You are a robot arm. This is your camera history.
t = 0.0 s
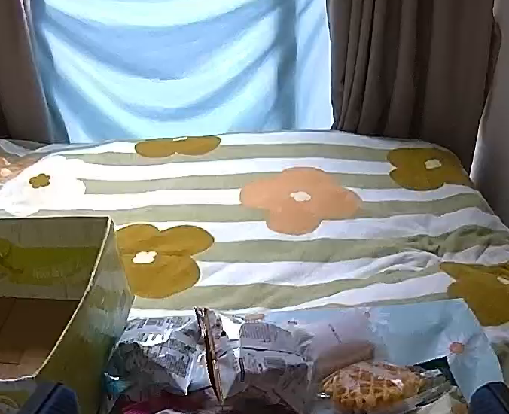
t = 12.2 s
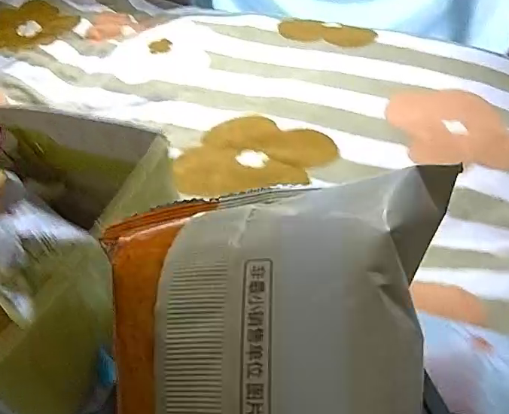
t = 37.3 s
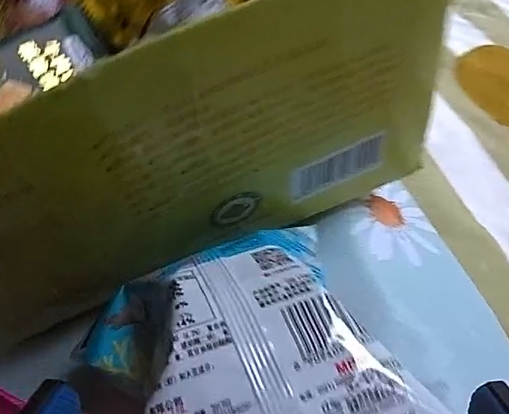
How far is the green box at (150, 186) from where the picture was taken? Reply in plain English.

The depth is 0.143 m.

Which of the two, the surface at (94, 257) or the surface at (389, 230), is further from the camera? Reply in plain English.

I'd go with the surface at (389, 230).

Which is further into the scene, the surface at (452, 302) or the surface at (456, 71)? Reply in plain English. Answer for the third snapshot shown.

Probably the surface at (456, 71).

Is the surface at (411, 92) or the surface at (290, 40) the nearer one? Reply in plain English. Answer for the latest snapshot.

It's the surface at (290, 40).

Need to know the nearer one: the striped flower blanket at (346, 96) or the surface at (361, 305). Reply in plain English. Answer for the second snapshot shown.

the surface at (361, 305)

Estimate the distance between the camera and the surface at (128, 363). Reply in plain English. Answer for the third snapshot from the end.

0.419 m.

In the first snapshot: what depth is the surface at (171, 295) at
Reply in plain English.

0.852 m from the camera.

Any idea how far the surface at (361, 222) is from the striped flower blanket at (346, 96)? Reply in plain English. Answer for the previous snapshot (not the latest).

About 0.879 m.

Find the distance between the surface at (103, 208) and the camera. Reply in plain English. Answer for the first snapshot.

1.117 m.

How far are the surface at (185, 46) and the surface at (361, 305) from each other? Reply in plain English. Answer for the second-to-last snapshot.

Around 1.129 m, point to point.

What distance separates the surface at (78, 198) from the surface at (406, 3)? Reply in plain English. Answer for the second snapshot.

Estimated: 1.229 m.

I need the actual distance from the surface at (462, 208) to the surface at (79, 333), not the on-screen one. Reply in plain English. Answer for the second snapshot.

My estimate is 0.626 m.

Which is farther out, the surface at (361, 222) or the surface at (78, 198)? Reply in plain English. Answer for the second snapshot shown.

The farther one is the surface at (78, 198).

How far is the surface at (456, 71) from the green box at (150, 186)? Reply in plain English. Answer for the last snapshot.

It comes to 0.481 m.

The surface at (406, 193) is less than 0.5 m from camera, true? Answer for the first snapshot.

Nope.

